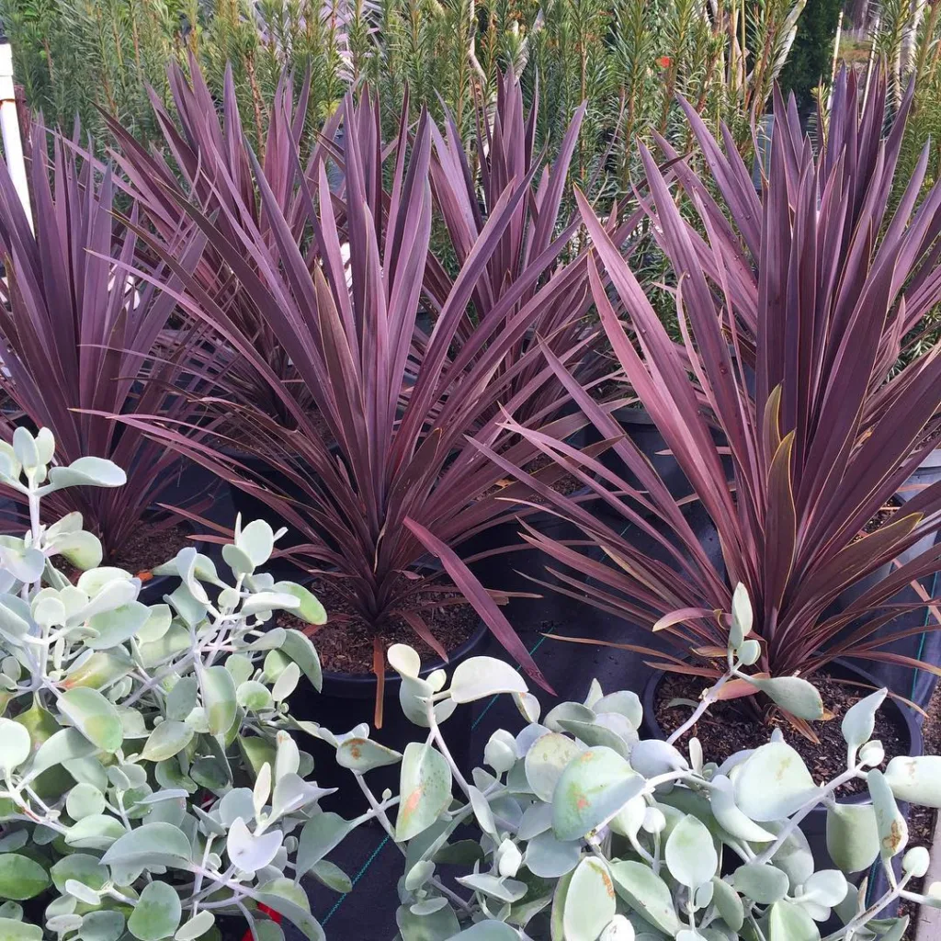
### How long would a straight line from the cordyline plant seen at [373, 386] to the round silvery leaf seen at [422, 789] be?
2 ft

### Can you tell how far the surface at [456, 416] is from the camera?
5 ft

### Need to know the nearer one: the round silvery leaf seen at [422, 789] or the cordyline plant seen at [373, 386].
the round silvery leaf

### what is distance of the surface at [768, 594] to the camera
4 ft

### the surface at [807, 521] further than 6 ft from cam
no

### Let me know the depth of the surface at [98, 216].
6 ft

